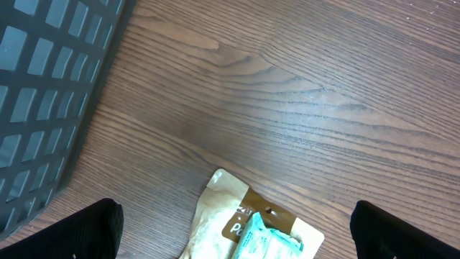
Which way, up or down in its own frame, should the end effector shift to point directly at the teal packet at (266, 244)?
Down.
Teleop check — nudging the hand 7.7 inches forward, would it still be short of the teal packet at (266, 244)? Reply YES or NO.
NO.
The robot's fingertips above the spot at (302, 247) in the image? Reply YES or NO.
YES.
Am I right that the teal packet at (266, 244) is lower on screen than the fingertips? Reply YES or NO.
YES.
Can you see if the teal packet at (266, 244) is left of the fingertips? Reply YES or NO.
NO.
